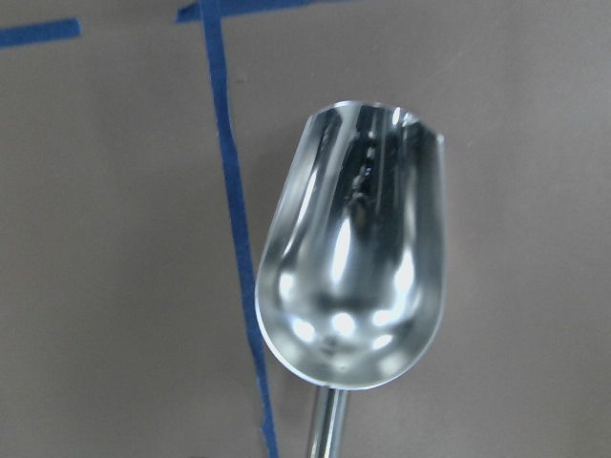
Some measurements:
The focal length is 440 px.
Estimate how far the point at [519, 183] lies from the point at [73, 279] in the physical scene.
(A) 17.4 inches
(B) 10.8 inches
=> B
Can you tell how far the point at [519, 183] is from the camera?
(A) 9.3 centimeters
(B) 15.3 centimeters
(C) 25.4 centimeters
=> C
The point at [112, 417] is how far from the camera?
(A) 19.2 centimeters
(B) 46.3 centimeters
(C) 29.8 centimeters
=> C
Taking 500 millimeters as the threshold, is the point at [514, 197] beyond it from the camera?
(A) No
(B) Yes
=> A
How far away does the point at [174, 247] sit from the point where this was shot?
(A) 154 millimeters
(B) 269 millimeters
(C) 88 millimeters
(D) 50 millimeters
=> B
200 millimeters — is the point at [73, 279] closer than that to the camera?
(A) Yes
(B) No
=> B
